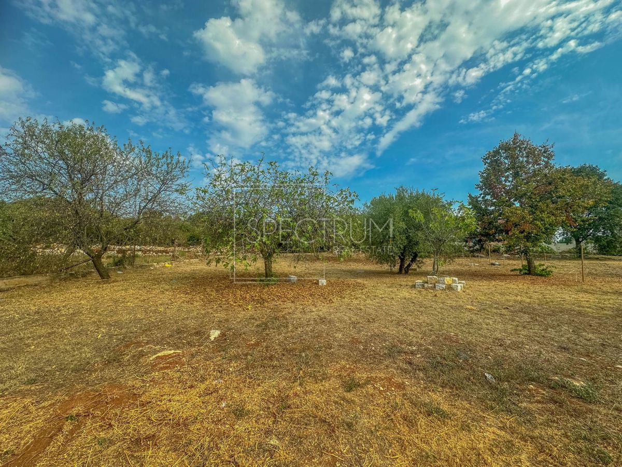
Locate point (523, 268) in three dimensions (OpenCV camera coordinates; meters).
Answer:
(11.42, 1.88, 12.91)

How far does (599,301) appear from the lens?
6855 millimetres

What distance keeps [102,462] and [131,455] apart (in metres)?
0.18

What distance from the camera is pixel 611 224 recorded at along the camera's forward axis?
2039cm

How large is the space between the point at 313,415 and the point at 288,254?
325 inches

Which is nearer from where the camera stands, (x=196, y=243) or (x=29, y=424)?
(x=29, y=424)

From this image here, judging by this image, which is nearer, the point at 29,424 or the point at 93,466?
the point at 93,466

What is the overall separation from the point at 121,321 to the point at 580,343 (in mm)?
8700

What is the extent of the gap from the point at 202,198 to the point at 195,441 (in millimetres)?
6981

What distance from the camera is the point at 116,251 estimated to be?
12.7m

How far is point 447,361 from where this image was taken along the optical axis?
3.47 m

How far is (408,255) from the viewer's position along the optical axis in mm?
12773

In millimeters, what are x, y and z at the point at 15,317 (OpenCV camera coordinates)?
(-6471, 1846, 5273)

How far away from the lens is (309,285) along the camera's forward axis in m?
9.03

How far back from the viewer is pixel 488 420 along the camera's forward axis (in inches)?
91.3

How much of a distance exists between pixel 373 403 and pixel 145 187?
10.3 m

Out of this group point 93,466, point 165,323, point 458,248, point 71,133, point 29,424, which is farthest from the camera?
point 458,248

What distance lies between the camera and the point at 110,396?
2623mm

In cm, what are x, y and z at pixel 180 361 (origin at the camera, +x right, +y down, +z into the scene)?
(-184, 181, 340)

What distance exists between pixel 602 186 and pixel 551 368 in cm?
1895

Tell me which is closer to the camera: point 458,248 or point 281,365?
point 281,365

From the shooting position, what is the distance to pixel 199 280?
9.77 m

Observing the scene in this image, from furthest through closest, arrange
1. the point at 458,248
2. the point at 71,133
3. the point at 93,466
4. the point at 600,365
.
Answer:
1. the point at 458,248
2. the point at 71,133
3. the point at 600,365
4. the point at 93,466
